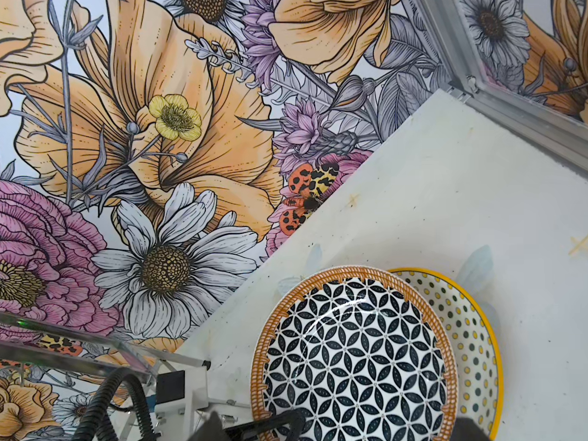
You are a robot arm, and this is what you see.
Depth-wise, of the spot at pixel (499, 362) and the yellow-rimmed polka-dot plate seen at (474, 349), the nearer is the spot at pixel (499, 362).
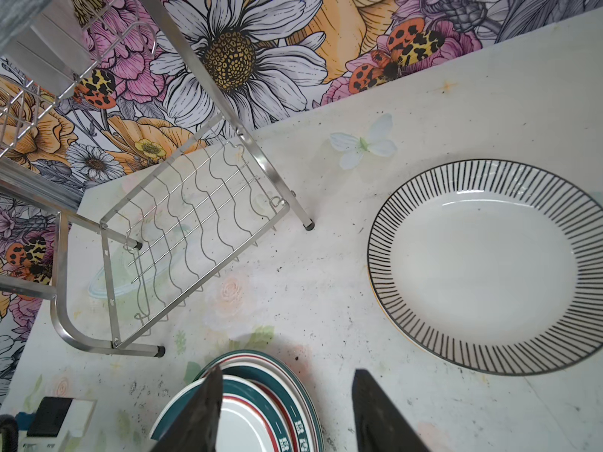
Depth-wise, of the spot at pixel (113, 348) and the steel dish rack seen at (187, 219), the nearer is the spot at pixel (113, 348).
